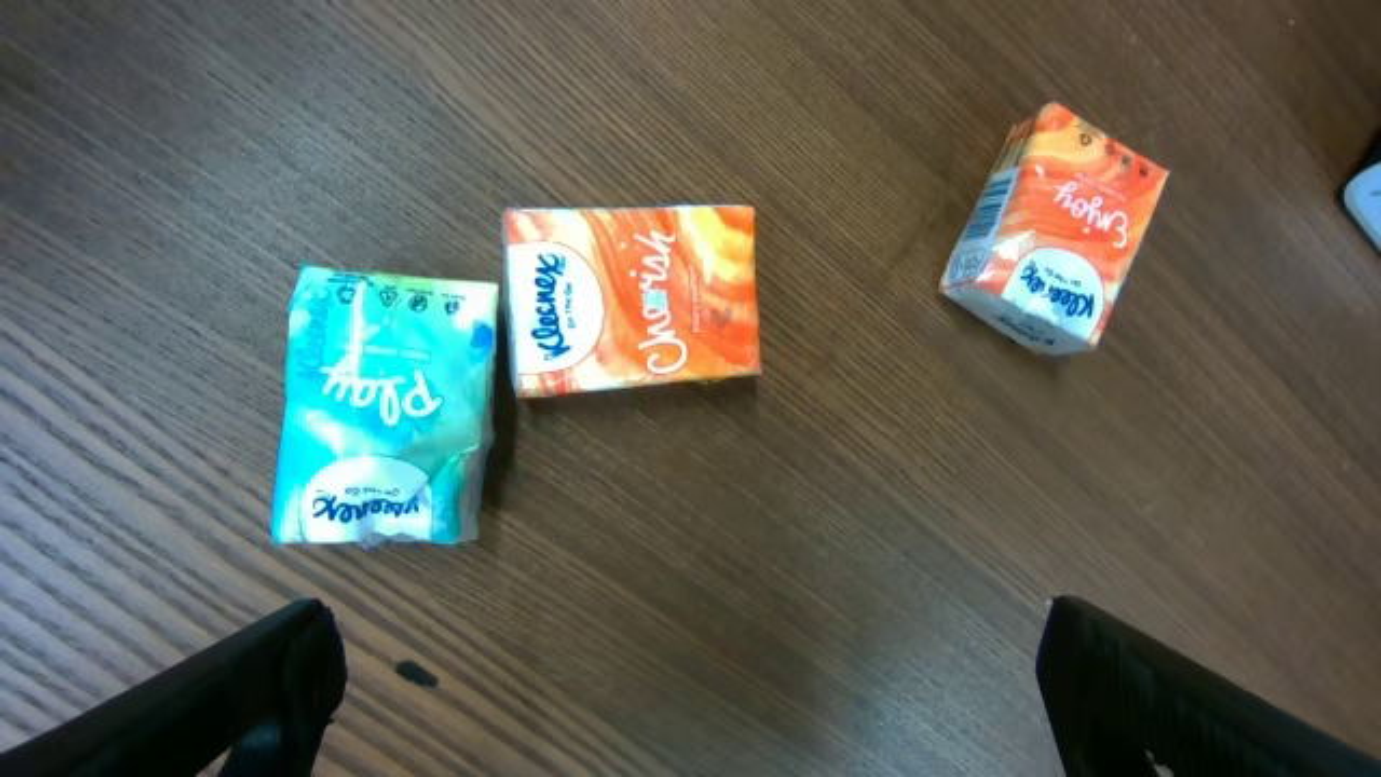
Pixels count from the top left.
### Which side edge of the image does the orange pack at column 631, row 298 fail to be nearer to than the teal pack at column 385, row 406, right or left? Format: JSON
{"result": "left"}

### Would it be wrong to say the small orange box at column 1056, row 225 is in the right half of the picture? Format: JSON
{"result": "no"}

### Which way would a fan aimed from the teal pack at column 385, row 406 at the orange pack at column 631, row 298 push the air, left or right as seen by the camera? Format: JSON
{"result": "right"}

